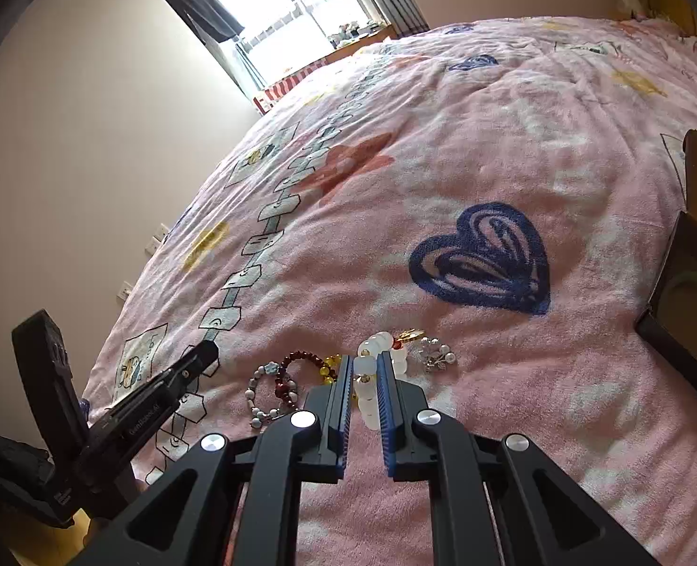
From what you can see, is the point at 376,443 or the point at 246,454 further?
the point at 376,443

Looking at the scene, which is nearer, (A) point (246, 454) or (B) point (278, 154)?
(A) point (246, 454)

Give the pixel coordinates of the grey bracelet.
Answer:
(259, 397)

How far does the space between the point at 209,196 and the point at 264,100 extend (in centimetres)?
179.2

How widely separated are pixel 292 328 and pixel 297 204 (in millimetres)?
203

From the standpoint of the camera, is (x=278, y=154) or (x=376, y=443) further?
(x=278, y=154)

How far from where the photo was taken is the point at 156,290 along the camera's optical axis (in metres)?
0.517

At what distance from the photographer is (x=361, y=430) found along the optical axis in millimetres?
196

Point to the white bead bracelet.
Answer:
(368, 393)

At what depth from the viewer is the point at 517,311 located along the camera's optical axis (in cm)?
18.9

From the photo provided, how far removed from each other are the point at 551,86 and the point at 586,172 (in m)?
0.249

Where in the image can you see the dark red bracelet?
(294, 369)

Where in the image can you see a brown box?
(689, 279)

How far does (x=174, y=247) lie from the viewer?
0.591 meters

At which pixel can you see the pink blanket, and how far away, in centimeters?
[452,166], 29.2 centimeters

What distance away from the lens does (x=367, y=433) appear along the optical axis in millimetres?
193

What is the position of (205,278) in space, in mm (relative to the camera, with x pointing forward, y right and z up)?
(426, -229, 7)

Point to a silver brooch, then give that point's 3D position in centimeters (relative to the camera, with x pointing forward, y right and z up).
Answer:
(436,355), at (20.4, 6.5, -5.4)

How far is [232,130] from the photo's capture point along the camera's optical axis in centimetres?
168.4

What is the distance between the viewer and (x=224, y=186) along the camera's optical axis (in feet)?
2.111

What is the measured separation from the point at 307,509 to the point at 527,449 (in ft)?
0.628

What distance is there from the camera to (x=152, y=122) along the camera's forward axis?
120.3 cm

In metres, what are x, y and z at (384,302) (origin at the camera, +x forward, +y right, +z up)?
(0.249, 0.031, -0.017)
